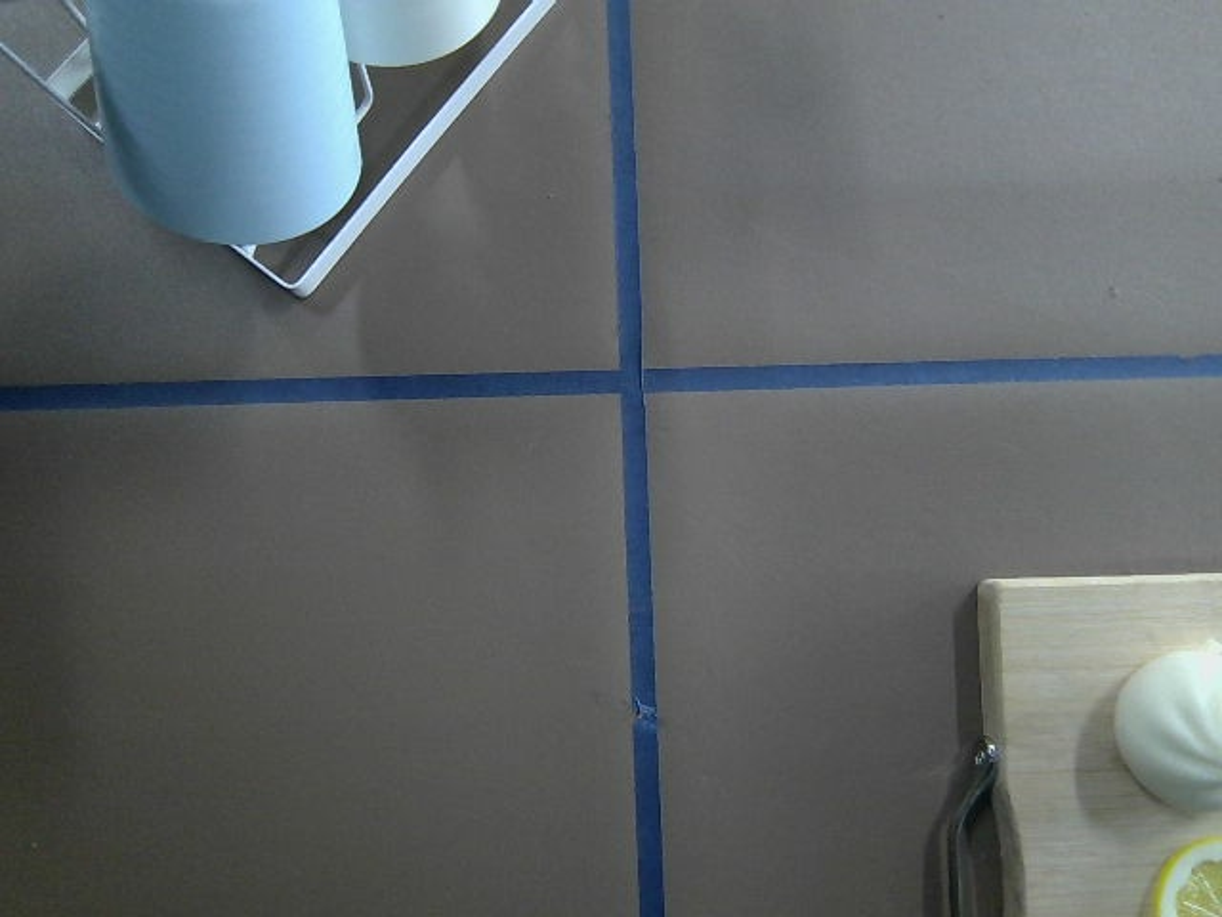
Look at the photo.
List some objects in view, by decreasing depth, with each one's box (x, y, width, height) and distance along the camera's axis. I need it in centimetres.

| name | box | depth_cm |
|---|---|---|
| wooden cutting board | [978, 575, 244, 342] | 34.6 |
| white garlic bulb | [1113, 642, 109, 170] | 32.3 |
| light blue cup | [88, 0, 273, 245] | 24.7 |

